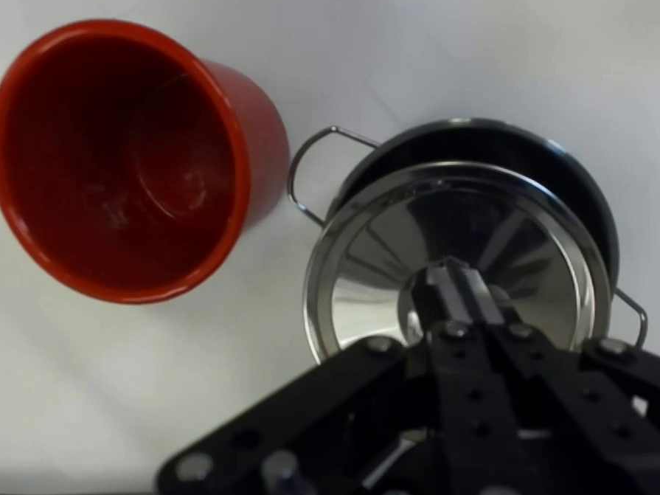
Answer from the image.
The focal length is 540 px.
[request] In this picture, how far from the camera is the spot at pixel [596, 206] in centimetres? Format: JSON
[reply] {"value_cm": 18.6}
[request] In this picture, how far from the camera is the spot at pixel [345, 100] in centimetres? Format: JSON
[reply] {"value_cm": 23.7}
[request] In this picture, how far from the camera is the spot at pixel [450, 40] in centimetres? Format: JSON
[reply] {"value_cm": 22.3}
